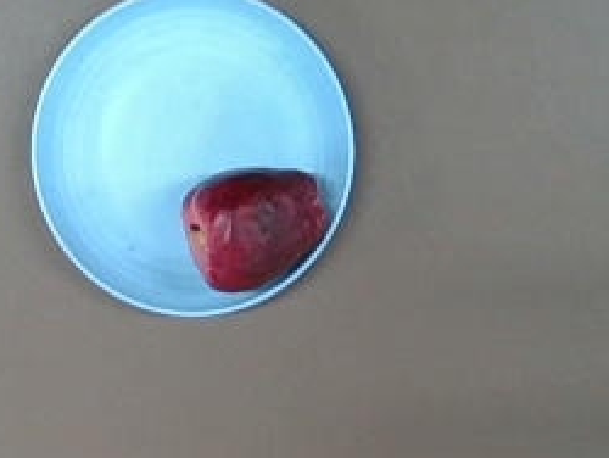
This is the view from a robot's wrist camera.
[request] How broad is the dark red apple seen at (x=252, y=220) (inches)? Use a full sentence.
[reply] In reality, the dark red apple seen at (x=252, y=220) is 3.3 inches wide.
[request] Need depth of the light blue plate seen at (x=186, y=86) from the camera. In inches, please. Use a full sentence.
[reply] From where the picture was taken, the light blue plate seen at (x=186, y=86) is about 23.0 inches away.
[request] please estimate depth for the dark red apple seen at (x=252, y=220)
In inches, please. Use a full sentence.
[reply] Relative to the camera, the dark red apple seen at (x=252, y=220) sits at a depth of 21.9 inches.
